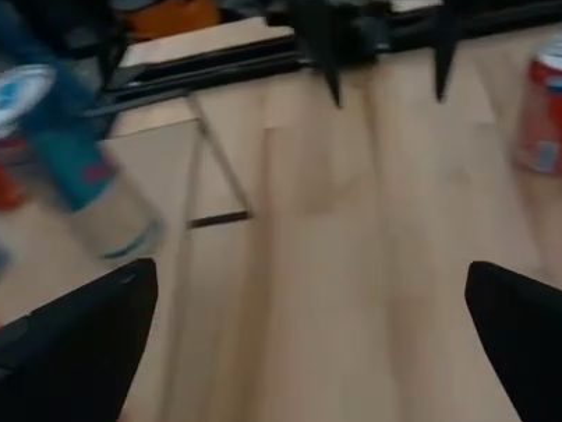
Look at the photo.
The gap between the jaw tips and the red can near (558,104) is about 36.9 centimetres.
